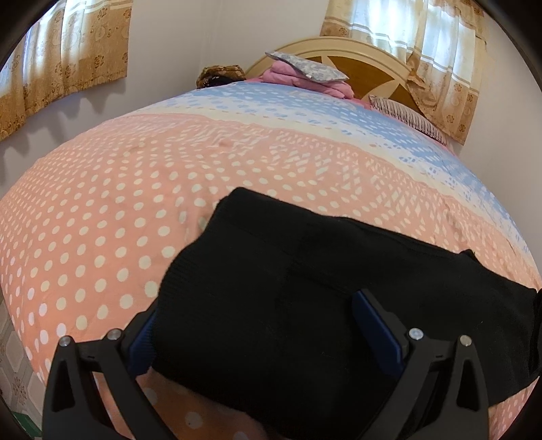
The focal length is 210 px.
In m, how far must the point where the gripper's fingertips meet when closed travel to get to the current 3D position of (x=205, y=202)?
0.077

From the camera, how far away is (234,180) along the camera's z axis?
7.21 inches

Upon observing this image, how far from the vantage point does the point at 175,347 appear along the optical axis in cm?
6.9

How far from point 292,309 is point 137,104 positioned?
5.207 feet

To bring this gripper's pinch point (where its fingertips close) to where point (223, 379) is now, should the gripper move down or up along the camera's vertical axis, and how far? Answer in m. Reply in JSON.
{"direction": "down", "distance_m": 0.023}

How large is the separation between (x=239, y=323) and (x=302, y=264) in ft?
0.156

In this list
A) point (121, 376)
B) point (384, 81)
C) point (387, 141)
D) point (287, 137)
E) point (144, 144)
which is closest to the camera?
point (121, 376)

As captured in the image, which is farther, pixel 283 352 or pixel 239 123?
pixel 239 123

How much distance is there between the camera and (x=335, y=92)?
96.3 centimetres

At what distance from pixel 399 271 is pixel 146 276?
0.518ft

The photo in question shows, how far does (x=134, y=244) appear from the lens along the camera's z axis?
122mm

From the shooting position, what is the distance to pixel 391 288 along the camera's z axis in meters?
0.106

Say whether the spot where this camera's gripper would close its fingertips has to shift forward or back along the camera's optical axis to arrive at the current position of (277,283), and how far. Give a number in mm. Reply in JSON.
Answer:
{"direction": "back", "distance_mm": 29}

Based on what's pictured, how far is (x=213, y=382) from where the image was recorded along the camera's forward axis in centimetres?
6.6

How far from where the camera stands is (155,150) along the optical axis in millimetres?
211

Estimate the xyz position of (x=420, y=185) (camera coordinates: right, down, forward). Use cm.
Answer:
(24.8, -7.4, 25.8)

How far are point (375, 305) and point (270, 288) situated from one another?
52 mm

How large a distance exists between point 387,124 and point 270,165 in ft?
2.496

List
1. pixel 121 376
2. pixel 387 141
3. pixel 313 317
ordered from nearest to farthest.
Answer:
pixel 121 376 → pixel 313 317 → pixel 387 141

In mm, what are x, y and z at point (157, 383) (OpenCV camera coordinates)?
(-51, 72, 70)

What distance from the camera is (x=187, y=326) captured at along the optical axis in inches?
2.92

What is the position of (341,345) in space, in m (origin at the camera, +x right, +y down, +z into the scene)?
(0.037, 0.054, 0.083)

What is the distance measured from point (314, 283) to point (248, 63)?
6.041 ft

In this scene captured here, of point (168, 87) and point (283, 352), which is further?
point (168, 87)

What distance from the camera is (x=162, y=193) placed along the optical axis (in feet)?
0.518

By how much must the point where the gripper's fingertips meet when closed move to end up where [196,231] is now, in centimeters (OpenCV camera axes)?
(-4.5, -3.5, 0.5)

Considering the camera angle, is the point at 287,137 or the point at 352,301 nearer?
the point at 352,301
